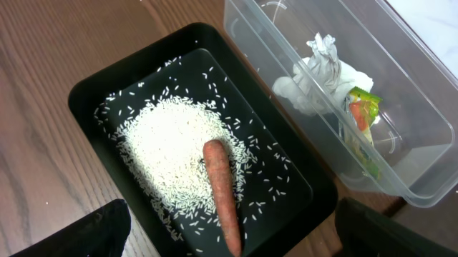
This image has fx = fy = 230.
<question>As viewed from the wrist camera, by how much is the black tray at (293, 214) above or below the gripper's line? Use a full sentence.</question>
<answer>Seen from the wrist camera, the black tray at (293, 214) sits off the gripper axis vertically, at 142 millimetres down.</answer>
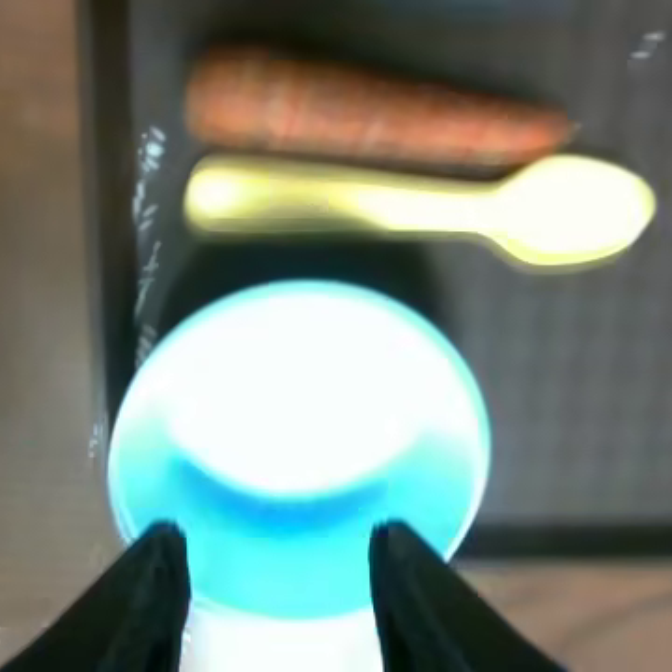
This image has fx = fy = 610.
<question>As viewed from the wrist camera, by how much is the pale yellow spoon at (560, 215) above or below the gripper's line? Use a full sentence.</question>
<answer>Seen from the wrist camera, the pale yellow spoon at (560, 215) sits off the gripper axis vertically, at 17 millimetres up.</answer>
